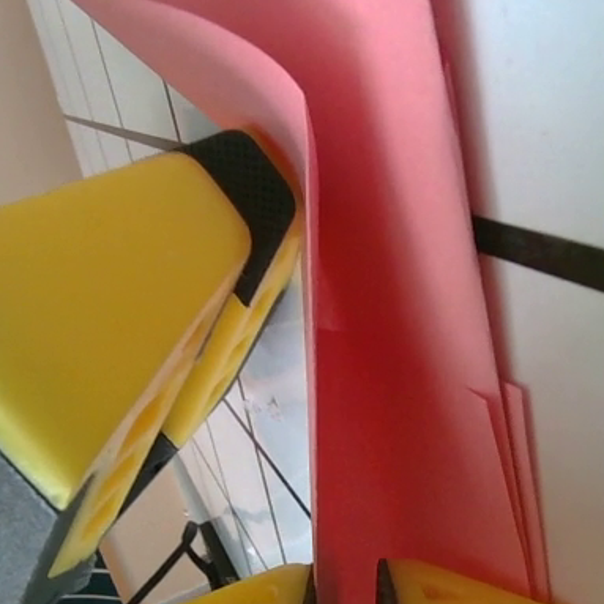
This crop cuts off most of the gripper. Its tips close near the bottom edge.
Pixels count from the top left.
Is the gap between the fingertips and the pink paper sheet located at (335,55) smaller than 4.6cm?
Nope.
